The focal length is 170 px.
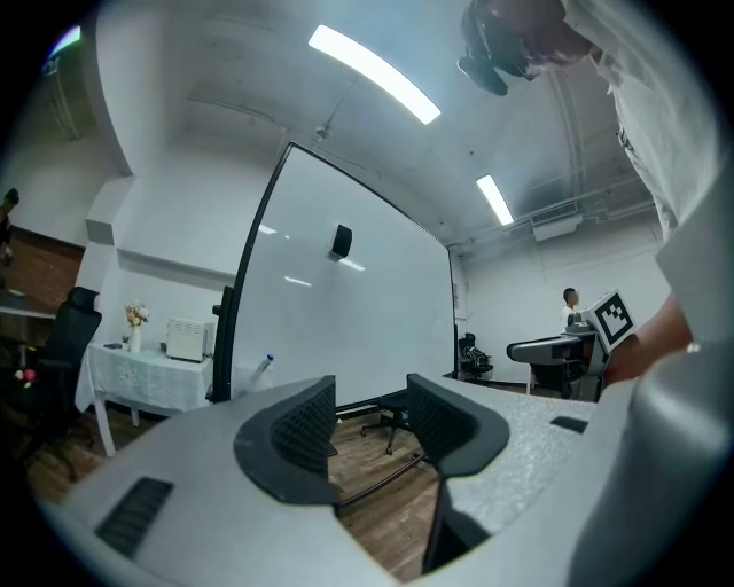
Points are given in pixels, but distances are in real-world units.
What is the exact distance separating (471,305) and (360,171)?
3.65 m

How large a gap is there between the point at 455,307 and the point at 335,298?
142.35 inches

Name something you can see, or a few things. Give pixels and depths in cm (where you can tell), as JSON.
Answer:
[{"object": "cloth-covered table", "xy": [150, 380]}, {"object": "office chair", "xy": [397, 417], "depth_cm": 154.9}, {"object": "large whiteboard", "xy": [344, 303], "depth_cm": 57.9}]

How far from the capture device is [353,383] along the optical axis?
1.805ft

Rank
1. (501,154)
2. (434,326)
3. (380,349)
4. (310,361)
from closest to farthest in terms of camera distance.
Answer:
(310,361), (380,349), (434,326), (501,154)

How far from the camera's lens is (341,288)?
0.58 m

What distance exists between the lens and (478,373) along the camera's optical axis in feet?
10.36

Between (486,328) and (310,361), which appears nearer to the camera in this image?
(310,361)

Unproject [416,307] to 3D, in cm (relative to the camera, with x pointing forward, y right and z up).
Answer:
(85.3, 24.0, -7.7)

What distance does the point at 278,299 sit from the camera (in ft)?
1.43

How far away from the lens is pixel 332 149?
1.79 metres

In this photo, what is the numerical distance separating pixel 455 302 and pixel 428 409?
13.104ft

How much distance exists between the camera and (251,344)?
37.2cm

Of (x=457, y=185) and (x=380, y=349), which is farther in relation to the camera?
(x=457, y=185)

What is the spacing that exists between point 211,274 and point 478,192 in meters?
3.90

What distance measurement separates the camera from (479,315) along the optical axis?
3583mm

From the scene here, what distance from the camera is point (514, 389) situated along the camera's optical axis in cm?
258.4

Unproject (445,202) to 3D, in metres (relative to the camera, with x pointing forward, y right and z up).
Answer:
(2.786, 1.382, 1.640)
